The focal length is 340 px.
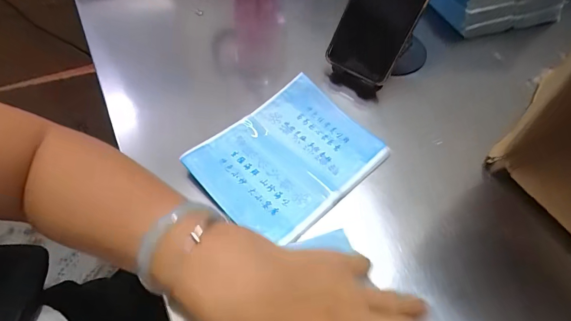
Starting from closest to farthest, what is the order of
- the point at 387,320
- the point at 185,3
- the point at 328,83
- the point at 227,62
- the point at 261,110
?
1. the point at 387,320
2. the point at 261,110
3. the point at 328,83
4. the point at 185,3
5. the point at 227,62

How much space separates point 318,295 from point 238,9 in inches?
20.63

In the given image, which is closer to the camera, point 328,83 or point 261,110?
point 261,110

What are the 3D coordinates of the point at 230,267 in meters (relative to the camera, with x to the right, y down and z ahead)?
(-0.028, 0.055, 0.173)

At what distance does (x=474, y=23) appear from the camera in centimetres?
43.1

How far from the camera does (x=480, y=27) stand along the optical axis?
436 millimetres

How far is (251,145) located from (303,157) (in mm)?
52

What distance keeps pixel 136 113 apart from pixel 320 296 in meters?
1.316

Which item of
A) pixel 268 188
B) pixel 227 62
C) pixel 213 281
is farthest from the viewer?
pixel 227 62

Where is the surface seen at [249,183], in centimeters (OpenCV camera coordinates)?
(-3.3, 2.1, 30.6)

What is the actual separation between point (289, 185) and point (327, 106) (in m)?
0.101

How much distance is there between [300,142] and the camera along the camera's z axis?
33.4 centimetres

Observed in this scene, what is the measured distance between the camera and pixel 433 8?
42.1 cm

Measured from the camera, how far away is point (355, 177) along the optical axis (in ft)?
1.019

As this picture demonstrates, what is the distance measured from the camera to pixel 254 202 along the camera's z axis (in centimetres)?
29.3

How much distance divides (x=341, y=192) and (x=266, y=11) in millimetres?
407

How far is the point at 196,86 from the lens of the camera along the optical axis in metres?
1.036

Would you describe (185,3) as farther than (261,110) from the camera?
Yes

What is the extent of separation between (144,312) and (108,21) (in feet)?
2.997

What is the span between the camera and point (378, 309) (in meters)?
0.208

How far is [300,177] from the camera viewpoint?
31.0cm

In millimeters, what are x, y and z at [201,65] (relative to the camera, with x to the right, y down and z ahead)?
(-229, -260, 917)

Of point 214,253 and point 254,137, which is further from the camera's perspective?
point 254,137
